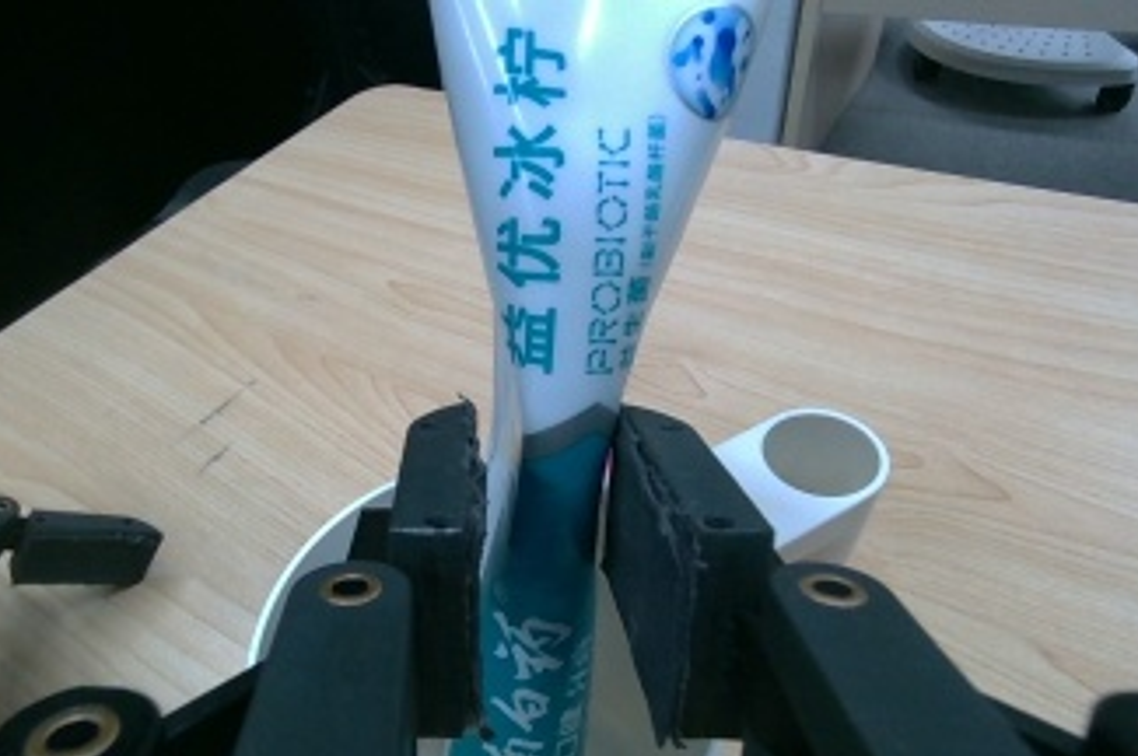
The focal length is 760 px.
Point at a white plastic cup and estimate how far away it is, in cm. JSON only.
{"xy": [807, 463], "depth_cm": 14.2}
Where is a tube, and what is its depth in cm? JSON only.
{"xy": [597, 82], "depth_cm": 7.6}
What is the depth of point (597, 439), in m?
0.092
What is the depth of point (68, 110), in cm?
126.8
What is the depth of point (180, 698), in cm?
22.4
